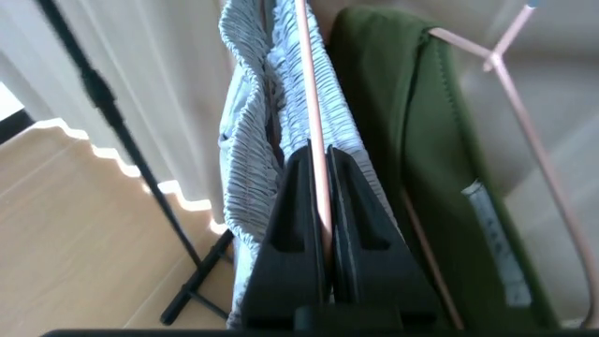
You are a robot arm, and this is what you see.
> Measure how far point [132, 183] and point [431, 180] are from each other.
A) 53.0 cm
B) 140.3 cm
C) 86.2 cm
B
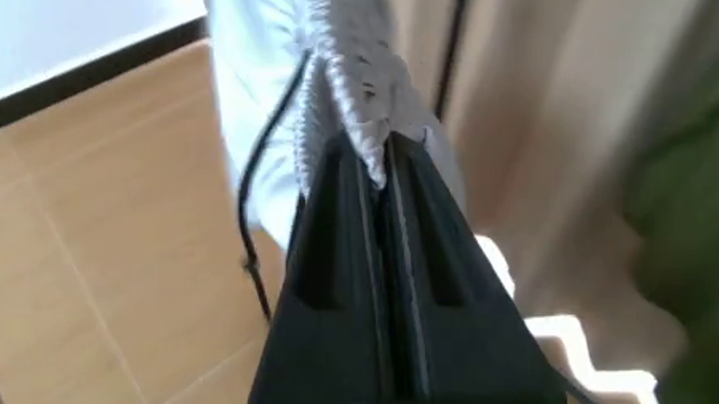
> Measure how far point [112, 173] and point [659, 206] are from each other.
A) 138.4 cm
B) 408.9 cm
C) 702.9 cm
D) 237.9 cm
A
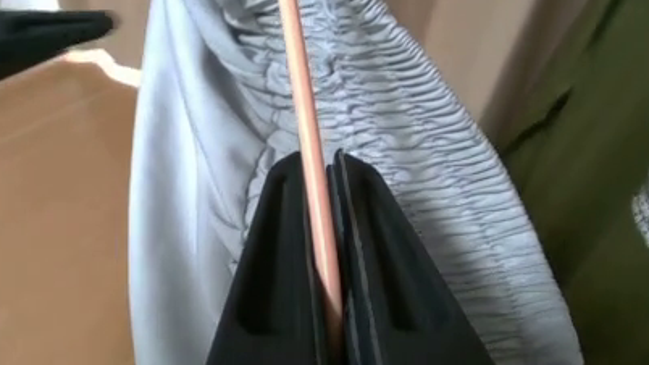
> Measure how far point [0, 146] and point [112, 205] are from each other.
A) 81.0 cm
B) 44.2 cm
B
